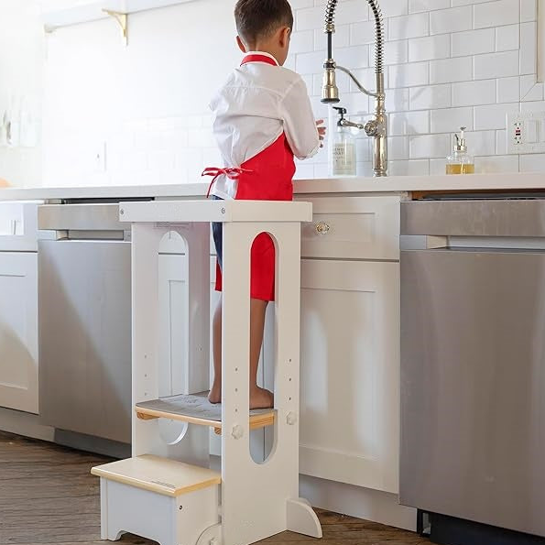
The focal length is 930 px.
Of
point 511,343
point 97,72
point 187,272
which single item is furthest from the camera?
point 97,72

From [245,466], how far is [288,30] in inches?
44.9

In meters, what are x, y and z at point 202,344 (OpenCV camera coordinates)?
(-0.19, 0.20, 2.60)

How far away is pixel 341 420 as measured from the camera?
7.91ft

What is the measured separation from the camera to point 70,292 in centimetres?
300

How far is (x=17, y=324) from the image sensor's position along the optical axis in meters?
3.24

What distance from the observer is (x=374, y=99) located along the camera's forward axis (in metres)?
2.99

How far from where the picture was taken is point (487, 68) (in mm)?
2748

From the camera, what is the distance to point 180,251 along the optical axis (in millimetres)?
2734

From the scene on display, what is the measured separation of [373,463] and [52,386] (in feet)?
4.03

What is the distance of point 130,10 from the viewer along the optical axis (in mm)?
3650

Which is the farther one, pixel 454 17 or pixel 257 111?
pixel 454 17

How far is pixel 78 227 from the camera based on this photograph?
2966 millimetres

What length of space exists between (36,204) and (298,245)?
1.16 m

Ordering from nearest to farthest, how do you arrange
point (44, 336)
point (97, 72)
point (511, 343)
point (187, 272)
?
1. point (511, 343)
2. point (187, 272)
3. point (44, 336)
4. point (97, 72)

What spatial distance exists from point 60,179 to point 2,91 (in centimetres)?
57

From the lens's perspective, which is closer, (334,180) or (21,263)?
(334,180)

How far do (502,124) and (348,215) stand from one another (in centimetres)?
67

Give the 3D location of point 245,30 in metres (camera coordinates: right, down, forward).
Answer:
(-0.07, -0.64, 2.45)

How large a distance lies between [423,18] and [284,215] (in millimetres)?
976

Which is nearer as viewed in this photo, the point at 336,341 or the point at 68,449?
the point at 336,341

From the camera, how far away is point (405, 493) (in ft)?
7.41

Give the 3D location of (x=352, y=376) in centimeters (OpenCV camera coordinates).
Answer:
(20, 26, 238)
